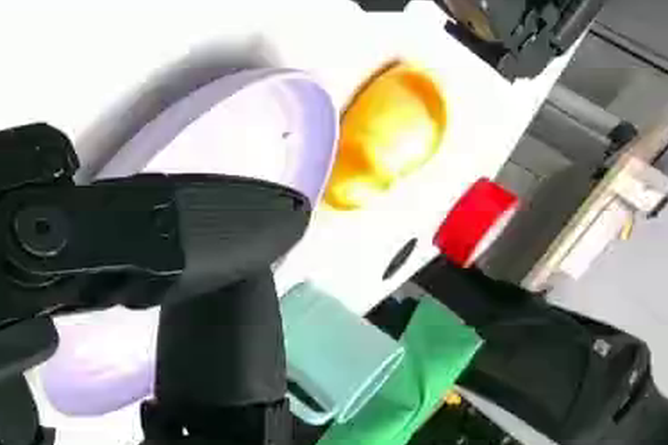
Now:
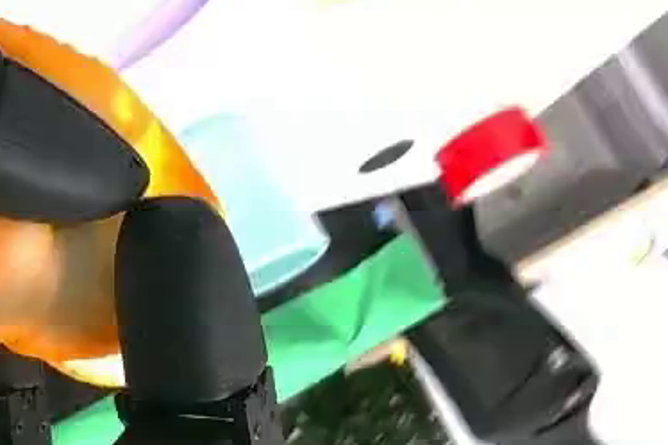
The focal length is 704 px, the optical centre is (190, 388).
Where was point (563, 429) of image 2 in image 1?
[637, 407]
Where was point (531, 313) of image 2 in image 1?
[559, 316]
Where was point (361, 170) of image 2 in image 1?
[385, 277]
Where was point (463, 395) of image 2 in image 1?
[532, 412]
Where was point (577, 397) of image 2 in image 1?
[636, 372]
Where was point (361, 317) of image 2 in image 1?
[421, 383]
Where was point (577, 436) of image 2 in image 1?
[654, 409]
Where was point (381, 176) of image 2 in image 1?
[399, 274]
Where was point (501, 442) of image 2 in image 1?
[586, 440]
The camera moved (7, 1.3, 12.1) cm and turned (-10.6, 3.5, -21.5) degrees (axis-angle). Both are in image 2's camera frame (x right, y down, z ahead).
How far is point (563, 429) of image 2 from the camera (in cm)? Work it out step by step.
Same point in image 1: (637, 407)
Lens distortion: too large to triangulate
Depth ≈ 135.8 cm
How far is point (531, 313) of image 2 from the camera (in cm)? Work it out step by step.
Same point in image 1: (559, 316)
Lens distortion: small
With the camera's turn undone = (559, 316) rotated by (10.6, -3.5, 21.5) degrees = (537, 321)
Parallax in y = 321 - 313 = 8 px, too small to triangulate
Depth ≈ 137.8 cm
